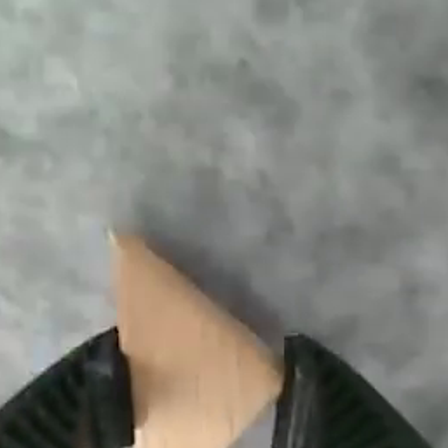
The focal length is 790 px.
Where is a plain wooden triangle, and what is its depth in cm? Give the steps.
Position in the image: (185, 342)
Opposite edges: (131, 379), (280, 364)
Span in the image = √((280 − 131)² + (379 − 364)²) = 150 px
Physical span ≈ 2.1 cm
Depth = focal length × physical span ÷ span in the image = 790 × 2.1 ÷ 150 = 11.1 cm
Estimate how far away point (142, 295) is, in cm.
11.0
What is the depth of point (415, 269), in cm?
11.6
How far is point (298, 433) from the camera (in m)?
0.108
